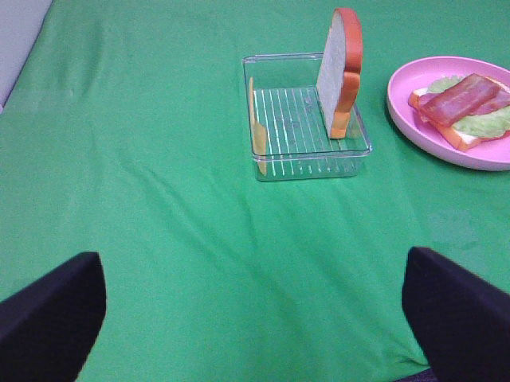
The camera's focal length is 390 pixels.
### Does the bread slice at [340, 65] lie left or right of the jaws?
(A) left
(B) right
(B) right

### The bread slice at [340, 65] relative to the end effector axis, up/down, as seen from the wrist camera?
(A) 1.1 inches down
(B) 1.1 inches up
(B) 1.1 inches up

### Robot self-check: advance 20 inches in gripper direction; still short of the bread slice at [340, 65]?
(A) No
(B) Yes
(A) No

